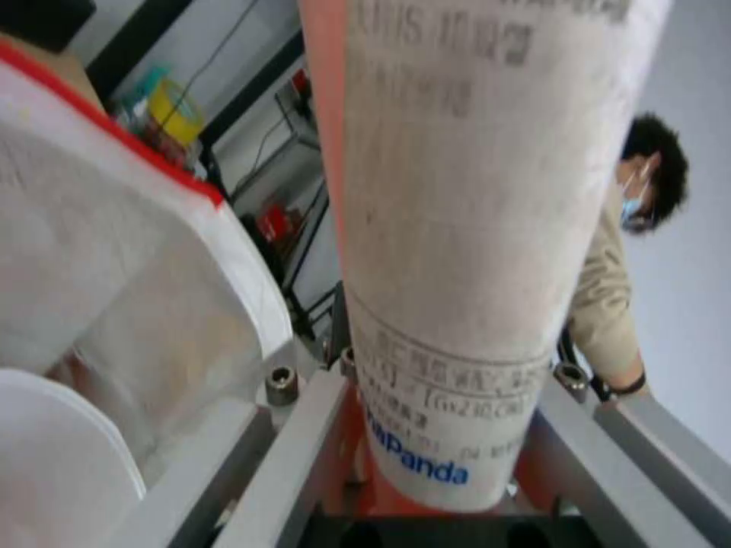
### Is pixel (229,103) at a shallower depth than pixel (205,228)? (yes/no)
no

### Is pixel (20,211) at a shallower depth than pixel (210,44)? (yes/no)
yes

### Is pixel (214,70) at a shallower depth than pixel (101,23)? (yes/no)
no

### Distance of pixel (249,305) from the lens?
290 millimeters

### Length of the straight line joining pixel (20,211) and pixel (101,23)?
747 millimeters

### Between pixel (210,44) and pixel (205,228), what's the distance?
916 millimeters

